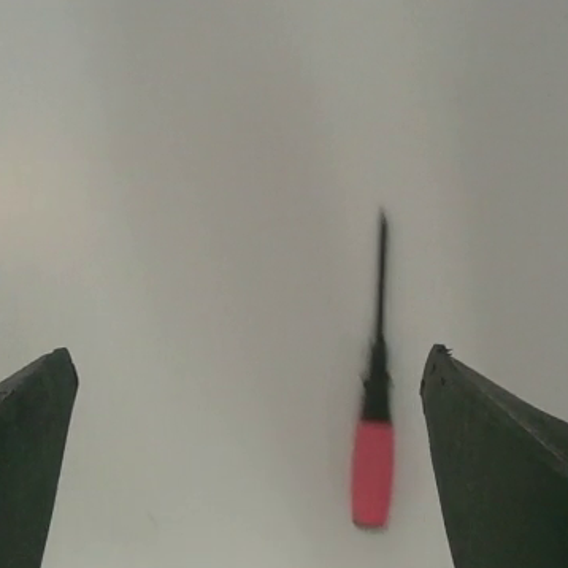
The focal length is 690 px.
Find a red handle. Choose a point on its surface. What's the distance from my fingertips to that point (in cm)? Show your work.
Where the fingertips would meet: pixel (247, 365), depth ≈ 14.9 cm
Red handle: pixel (373, 452), depth ≈ 36.1 cm
Ahead = object depth − fingertip depth = 36.1 − 14.9 = 21.2 cm
Right of the fingertips ≈ 6.4 cm
Down from the fingertips ≈ 7.0 cm
Total distance = √(ahead² + right² + down²) = √(21.2² + 6.4² + 7.0²) = 23.2 cm
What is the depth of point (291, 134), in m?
0.37
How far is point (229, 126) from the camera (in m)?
0.38
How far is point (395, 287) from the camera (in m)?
0.37
